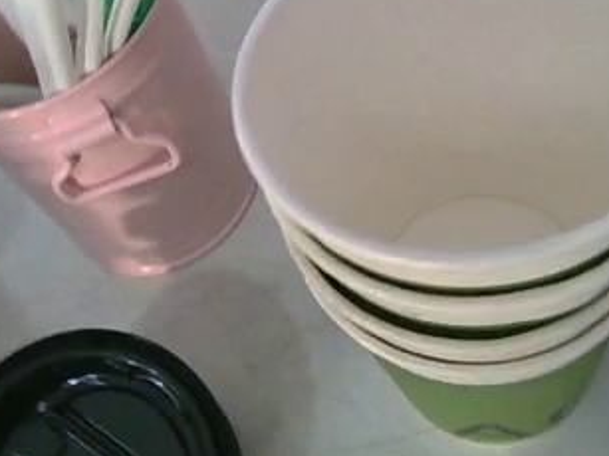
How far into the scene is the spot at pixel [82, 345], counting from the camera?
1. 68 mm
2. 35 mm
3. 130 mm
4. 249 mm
4. 249 mm
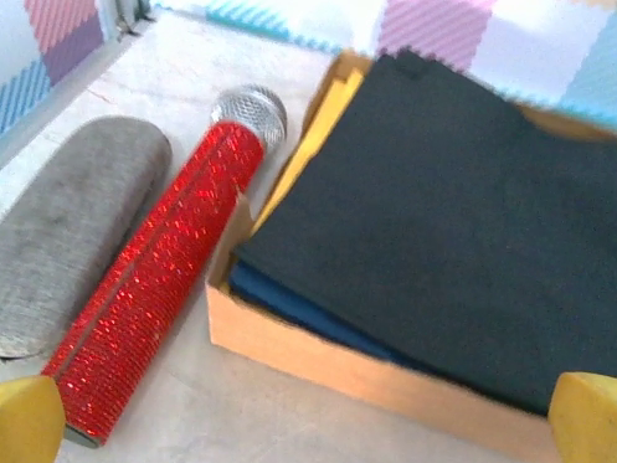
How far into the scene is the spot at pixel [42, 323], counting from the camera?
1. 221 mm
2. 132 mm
1. 221 mm
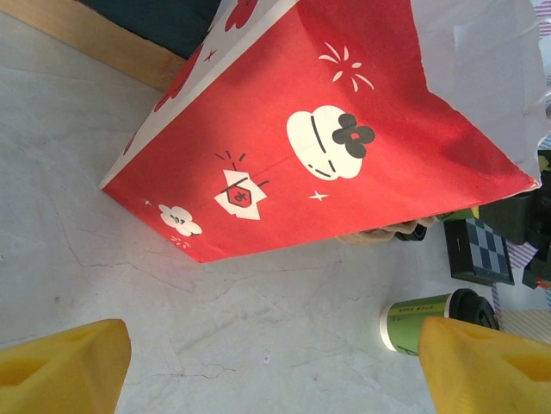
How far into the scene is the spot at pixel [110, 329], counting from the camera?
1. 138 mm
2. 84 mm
2. 84 mm
